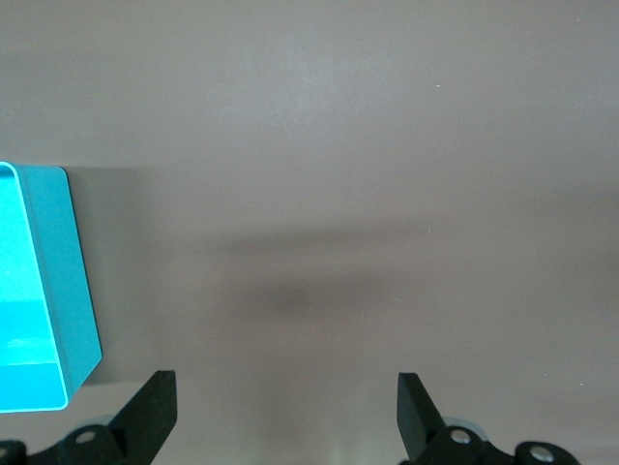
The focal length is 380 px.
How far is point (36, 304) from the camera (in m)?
0.555
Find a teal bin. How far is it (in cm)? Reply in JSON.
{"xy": [45, 358], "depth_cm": 57.7}
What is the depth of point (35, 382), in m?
0.538
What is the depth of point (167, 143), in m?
0.511
